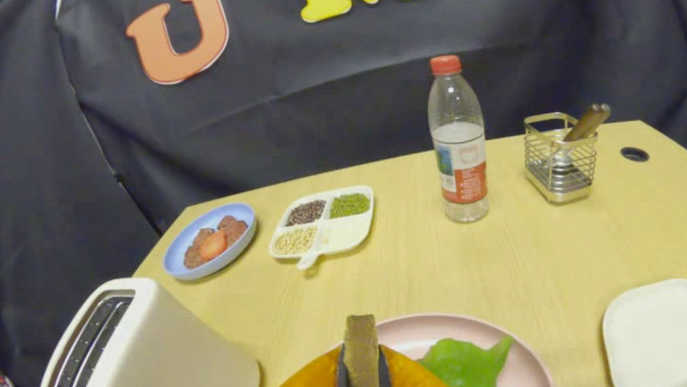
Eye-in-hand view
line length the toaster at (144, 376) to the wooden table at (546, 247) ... 415mm.
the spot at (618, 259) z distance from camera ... 235mm.
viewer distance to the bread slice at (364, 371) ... 105mm.
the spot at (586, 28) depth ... 462mm.
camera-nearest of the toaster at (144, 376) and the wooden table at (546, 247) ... The toaster.
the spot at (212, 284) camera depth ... 429mm.
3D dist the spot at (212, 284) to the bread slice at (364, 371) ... 395mm.
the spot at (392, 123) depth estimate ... 699mm.
